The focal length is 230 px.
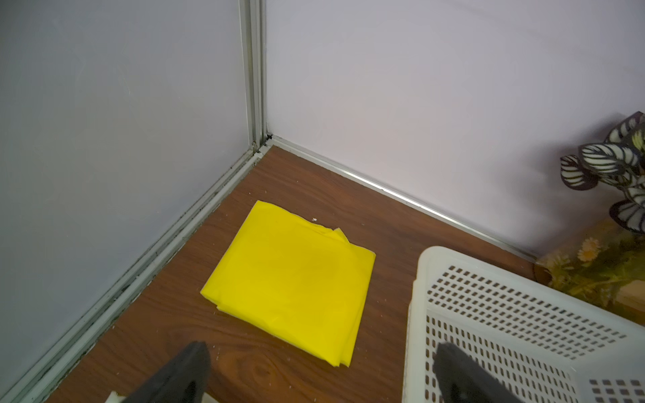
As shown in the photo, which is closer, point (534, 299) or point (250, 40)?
point (534, 299)

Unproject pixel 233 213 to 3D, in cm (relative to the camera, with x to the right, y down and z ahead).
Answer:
(-15.7, -0.3, 40.2)

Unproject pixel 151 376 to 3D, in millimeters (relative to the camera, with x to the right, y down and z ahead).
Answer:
(-196, 171, 256)

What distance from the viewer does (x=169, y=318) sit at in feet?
0.956

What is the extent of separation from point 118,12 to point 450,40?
1.296 feet

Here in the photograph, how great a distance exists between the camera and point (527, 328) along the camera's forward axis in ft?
1.088

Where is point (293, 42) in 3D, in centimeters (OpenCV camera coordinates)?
(-5.2, -29.0, 40.4)

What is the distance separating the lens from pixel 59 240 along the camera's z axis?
247 millimetres

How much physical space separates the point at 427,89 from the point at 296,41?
241 mm

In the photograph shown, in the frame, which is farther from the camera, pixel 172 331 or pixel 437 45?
pixel 437 45

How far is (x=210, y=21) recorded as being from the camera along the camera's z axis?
0.313 m

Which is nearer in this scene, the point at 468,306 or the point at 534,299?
the point at 534,299

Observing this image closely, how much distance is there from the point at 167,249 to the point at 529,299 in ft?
1.704

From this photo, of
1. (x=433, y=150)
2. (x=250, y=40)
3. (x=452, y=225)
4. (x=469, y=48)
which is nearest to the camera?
(x=469, y=48)

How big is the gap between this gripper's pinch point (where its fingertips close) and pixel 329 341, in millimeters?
233

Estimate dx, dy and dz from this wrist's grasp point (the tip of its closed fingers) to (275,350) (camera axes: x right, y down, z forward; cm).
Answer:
(-6.1, 11.4, 19.9)

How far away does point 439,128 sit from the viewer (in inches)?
15.75

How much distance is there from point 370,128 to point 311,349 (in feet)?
1.239

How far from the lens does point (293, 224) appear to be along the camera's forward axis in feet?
1.314

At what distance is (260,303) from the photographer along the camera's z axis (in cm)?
31.3

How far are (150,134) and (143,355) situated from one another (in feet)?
0.839

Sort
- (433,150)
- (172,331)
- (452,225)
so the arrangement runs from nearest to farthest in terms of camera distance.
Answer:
(172,331)
(433,150)
(452,225)

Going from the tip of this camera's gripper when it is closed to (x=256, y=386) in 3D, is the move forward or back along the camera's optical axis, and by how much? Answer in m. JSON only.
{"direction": "forward", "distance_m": 0.174}

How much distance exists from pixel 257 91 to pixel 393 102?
266 millimetres

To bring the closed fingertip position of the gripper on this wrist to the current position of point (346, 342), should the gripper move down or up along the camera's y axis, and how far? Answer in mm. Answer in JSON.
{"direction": "down", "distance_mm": 113}

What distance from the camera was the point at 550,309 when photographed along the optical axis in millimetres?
301

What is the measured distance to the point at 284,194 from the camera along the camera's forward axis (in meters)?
0.448
